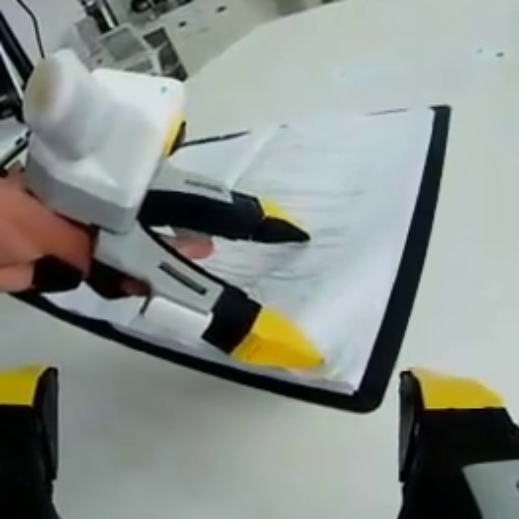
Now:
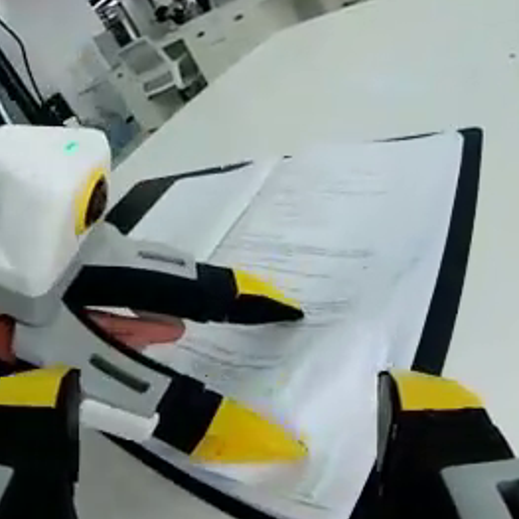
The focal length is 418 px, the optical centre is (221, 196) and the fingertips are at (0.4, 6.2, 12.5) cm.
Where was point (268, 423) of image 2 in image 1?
[293, 329]
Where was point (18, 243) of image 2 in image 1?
[119, 162]
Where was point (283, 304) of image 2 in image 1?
[296, 228]
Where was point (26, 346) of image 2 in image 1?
[108, 250]
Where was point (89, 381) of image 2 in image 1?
[161, 283]
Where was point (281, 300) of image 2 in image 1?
[295, 224]
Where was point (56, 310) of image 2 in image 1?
[133, 222]
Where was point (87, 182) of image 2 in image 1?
[176, 120]
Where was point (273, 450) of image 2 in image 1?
[298, 354]
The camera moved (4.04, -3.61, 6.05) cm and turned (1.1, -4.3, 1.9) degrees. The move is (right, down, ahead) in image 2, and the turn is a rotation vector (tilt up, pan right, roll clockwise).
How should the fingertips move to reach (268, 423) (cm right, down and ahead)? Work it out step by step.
Match in image 1: (293, 329)
Lens distortion: too large to triangulate
Depth by eye ≈ 15.9 cm
Right of the camera ≈ 2.0 cm
Down from the camera ≈ 9.7 cm
From the fingertips = (right, down, depth) − fingertips = (2.0, 9.7, 15.9) − (0.4, 6.2, 12.5) = (1.6, 3.5, 3.4) cm
Between the fingers? no
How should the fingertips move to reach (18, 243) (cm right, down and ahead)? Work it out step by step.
Match in image 1: (119, 162)
Lens distortion: too large to triangulate
Depth by eye ≈ 13.5 cm
Right of the camera ≈ -7.2 cm
Down from the camera ≈ 1.7 cm
From the fingertips = (right, down, depth) − fingertips = (-7.2, 1.7, 13.5) − (0.4, 6.2, 12.5) = (-7.6, -4.5, 1.0) cm
Between the fingers? no
